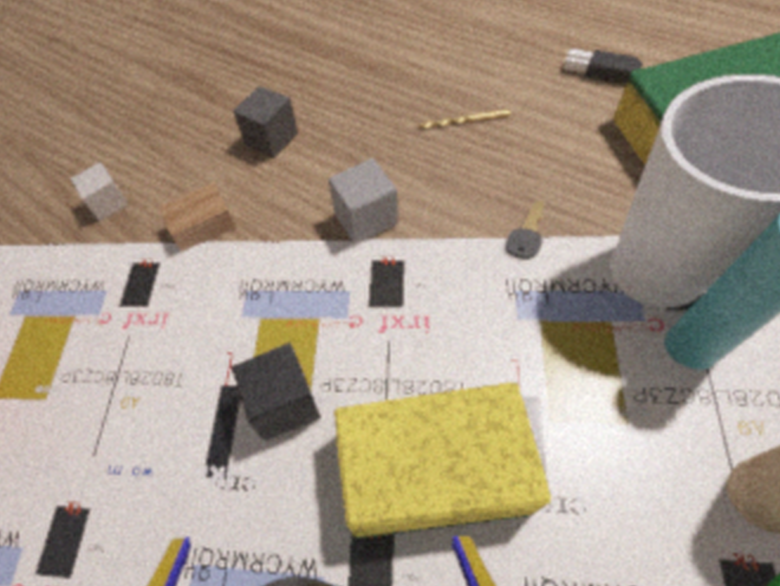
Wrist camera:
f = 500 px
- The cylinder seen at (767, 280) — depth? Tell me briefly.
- I'd say 7.5 inches.
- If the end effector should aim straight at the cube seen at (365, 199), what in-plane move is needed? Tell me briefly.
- Translate 1.0 inches right and 4.1 inches up.
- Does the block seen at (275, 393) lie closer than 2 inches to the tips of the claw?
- no
